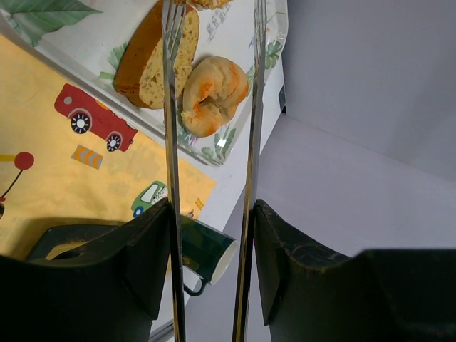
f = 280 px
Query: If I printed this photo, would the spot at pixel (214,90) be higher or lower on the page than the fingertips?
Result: higher
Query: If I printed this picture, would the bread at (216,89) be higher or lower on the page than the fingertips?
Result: higher
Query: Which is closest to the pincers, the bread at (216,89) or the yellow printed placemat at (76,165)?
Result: yellow printed placemat
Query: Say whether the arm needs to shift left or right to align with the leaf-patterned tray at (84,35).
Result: left
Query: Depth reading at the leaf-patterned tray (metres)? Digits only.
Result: 0.21
